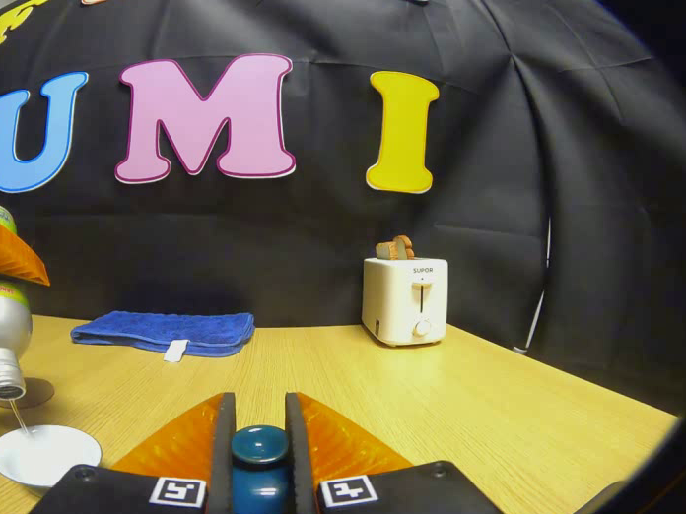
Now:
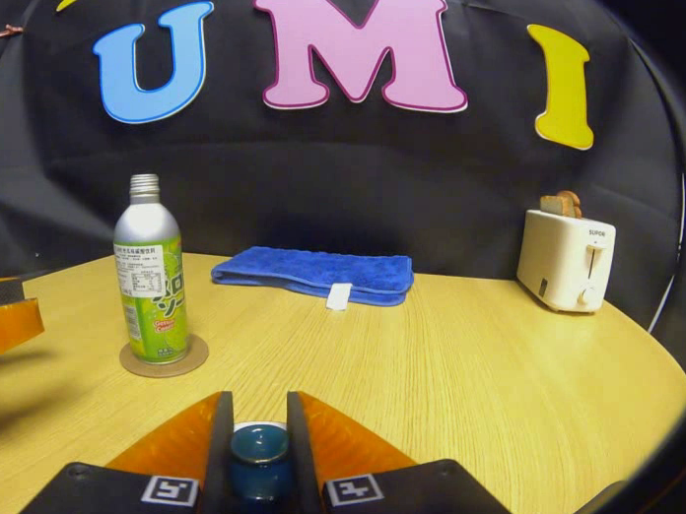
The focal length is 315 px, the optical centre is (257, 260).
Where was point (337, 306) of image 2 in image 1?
[173, 359]
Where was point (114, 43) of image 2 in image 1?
[3, 109]
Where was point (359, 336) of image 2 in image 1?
[185, 383]
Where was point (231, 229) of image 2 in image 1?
[93, 296]
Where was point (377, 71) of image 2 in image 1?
[215, 142]
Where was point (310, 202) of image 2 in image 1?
[155, 267]
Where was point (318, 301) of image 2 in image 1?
[158, 356]
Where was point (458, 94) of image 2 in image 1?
[287, 157]
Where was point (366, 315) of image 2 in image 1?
[197, 365]
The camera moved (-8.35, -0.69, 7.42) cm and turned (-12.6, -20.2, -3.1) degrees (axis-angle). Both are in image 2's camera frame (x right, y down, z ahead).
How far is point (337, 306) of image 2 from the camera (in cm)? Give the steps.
Same point in image 1: (173, 359)
Lens distortion: too large to triangulate
Estimated depth ≈ 46.3 cm
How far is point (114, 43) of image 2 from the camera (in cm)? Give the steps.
Same point in image 1: (3, 109)
Lens distortion: too large to triangulate
Estimated depth ≈ 51.1 cm
